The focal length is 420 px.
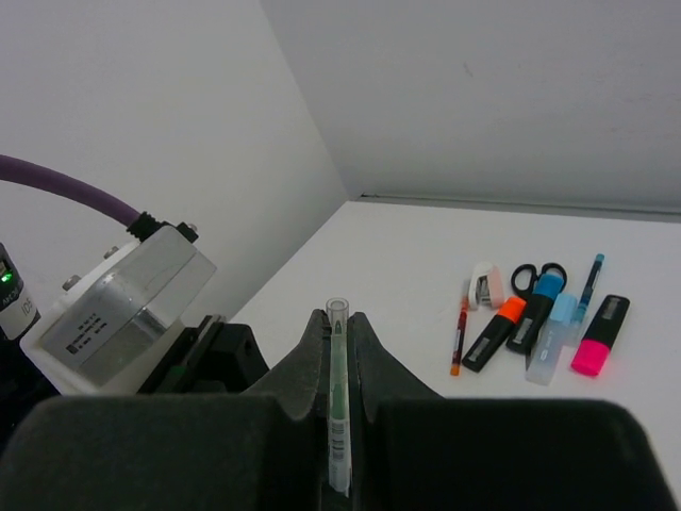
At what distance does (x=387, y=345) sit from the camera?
541mm

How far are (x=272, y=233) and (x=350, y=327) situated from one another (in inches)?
30.35

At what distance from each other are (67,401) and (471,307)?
1.718 ft

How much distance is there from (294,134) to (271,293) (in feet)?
1.161

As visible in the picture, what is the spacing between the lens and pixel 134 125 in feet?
2.154

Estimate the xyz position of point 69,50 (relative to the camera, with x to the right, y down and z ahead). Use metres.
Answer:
(-0.388, -0.292, 0.581)

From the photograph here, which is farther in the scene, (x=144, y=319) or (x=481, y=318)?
(x=481, y=318)

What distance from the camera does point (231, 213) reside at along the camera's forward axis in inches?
31.59

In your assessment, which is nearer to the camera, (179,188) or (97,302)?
(97,302)

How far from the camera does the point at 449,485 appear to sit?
0.098 ft

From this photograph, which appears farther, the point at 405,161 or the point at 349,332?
the point at 405,161

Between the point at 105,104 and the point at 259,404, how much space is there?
0.727 metres

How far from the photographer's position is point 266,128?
830 millimetres

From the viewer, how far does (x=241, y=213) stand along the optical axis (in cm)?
81.6

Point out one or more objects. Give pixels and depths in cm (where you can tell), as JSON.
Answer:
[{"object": "orange highlighter", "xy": [495, 333], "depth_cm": 47.3}, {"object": "thin orange pen", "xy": [458, 335], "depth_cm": 49.9}, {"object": "clear cap", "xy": [337, 311]}, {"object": "pink highlighter", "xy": [598, 333], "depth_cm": 42.5}, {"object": "blue highlighter", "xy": [537, 309], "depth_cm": 46.9}]

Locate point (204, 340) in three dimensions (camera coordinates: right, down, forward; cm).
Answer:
(-6.4, 3.7, 19.1)

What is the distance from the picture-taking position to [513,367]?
1.471 ft

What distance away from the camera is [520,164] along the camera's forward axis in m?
0.675
